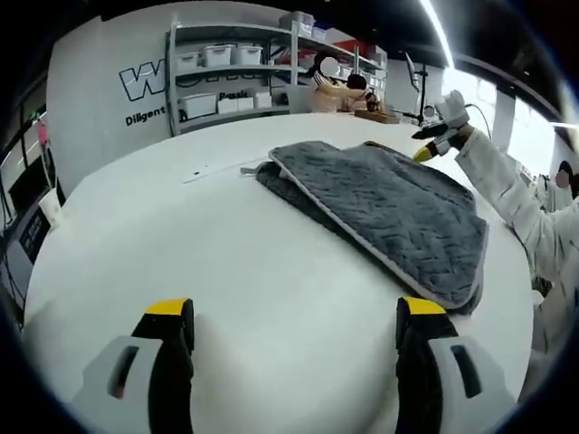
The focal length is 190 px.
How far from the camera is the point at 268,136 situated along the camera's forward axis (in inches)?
21.50

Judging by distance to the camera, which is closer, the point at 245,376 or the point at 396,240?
the point at 245,376

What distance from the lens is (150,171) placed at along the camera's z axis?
36.5 cm

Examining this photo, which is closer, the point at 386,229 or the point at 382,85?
the point at 386,229

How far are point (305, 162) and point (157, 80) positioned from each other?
8.383ft

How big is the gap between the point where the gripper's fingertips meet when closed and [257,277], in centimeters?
3.9

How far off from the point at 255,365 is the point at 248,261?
9.2 cm

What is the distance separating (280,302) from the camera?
133 millimetres

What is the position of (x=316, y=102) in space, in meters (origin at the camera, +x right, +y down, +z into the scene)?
(0.194, -0.963, 1.395)

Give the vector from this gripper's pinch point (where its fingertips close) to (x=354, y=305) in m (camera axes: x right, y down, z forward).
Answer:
(0.049, 0.017, 0.005)

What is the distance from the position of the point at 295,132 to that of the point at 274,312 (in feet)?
1.940

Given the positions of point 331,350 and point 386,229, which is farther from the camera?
point 386,229

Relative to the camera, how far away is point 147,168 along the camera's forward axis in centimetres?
38.6

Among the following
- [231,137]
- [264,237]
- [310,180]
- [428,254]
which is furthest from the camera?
[231,137]

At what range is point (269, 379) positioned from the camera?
0.085 m

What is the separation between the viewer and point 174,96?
1.266 m

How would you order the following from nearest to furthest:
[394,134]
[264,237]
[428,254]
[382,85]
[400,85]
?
[428,254], [264,237], [394,134], [382,85], [400,85]

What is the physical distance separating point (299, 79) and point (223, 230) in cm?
336.5

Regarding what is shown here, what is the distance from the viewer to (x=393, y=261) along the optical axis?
14.2 centimetres

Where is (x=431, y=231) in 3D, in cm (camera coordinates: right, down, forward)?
(14.8, 1.5, 16.6)

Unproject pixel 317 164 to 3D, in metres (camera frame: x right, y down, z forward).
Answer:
(0.035, -0.074, 0.257)

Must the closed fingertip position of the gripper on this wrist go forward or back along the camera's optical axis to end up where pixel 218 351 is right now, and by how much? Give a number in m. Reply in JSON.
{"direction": "back", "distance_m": 0.026}

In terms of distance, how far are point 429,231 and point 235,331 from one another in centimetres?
20.1

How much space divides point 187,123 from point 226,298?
6.797 feet

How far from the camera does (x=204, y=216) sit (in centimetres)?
21.8

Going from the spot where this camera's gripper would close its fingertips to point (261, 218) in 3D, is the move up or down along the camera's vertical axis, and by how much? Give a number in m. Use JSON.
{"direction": "up", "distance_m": 0.049}

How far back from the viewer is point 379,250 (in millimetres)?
151
